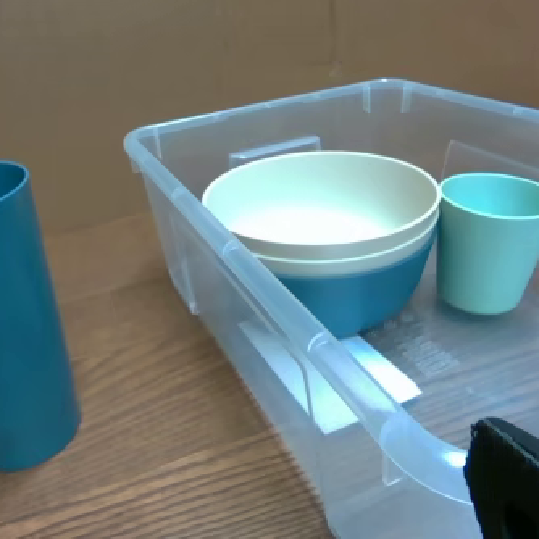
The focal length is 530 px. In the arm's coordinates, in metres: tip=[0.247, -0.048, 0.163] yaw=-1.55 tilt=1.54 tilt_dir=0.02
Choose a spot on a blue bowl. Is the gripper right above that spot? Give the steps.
Blue bowl: at (350, 302)
Where the gripper would land: below the image
Error right in the image ≈ 0.076 m
Error up in the image ≈ 0.215 m
Image right, in the arm's axes = (cos(yaw), sin(yaw)) = (cos(-1.55), sin(-1.55)) = (0.021, -1.000)
Image up, in the arm's axes = (-sin(yaw), cos(yaw)) = (1.000, 0.021)
Move = error right * image right + error up * image up = 0.076 * (0.021, -1.000) + 0.215 * (1.000, 0.021) = (0.217, -0.071) m
New position = tip + move = (0.247, -0.048) + (0.217, -0.071) = (0.464, -0.119) m
Distance to move = sqrt(0.217^2 + (-0.071)^2) = 0.228 m
Lined up (within 0.02 m)? 0.228 >= 0.02, so no
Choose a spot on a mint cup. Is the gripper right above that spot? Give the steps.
Mint cup: at (483, 271)
Where the gripper would land: below the image
Error right in the image ≈ 0.172 m
Error up in the image ≈ 0.238 m
Image right, in the arm's axes = (cos(yaw), sin(yaw)) = (cos(-1.55), sin(-1.55)) = (0.021, -1.000)
Image up, in the arm's axes = (-sin(yaw), cos(yaw)) = (1.000, 0.021)
Move = error right * image right + error up * image up = 0.172 * (0.021, -1.000) + 0.238 * (1.000, 0.021) = (0.242, -0.167) m
New position = tip + move = (0.247, -0.048) + (0.242, -0.167) = (0.489, -0.215) m
Distance to move = sqrt(0.242^2 + (-0.167)^2) = 0.294 m
Lined up (within 0.02 m)? 0.294 >= 0.02, so no
